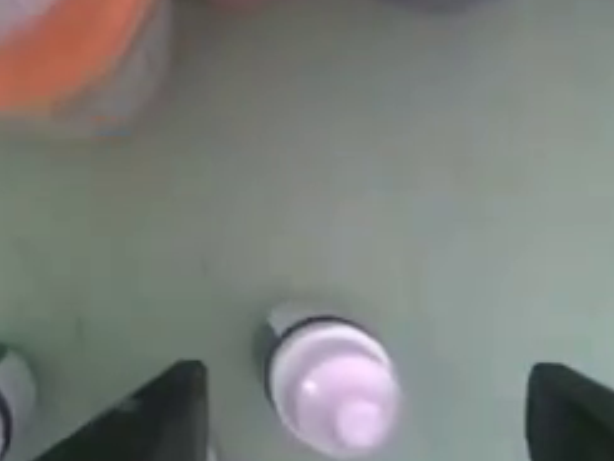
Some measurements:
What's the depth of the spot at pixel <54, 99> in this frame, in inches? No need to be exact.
I'd say 3 in.
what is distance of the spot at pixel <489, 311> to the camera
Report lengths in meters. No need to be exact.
Looks like 0.15 m.
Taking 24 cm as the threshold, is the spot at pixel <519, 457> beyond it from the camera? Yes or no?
no
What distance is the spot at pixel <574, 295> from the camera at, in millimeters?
Its depth is about 154 mm.
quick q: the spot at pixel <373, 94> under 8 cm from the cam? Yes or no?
no
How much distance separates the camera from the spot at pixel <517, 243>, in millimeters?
About 152 mm from the camera.
